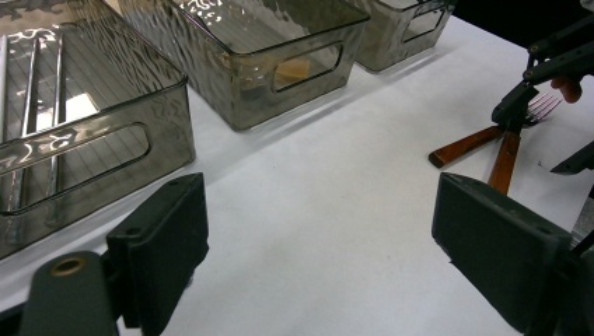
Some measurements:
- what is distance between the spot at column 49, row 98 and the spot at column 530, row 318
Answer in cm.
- That's roughly 34.4 cm.
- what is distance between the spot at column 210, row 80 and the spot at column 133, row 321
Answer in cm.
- That's roughly 22.4 cm.
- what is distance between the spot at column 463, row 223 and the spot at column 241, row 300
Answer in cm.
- That's roughly 14.1 cm.
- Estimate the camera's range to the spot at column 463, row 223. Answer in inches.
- The camera is 3.3 in from the spot at column 463, row 223.
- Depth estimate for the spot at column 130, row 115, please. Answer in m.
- The camera is 0.173 m from the spot at column 130, row 115.
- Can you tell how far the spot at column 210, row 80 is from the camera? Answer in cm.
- The spot at column 210, row 80 sits about 25.9 cm away.
